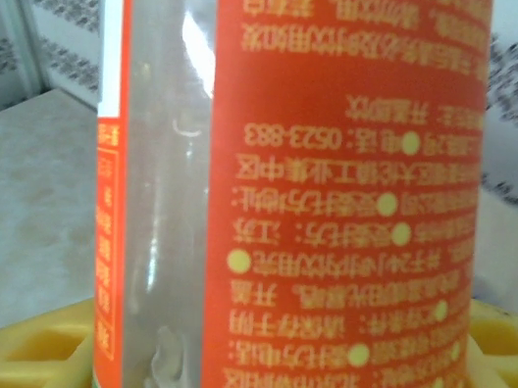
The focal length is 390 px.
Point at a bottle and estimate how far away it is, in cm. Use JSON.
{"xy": [291, 107], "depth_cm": 4.9}
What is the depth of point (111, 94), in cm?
6.1
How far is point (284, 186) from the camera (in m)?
0.049
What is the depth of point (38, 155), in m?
0.659
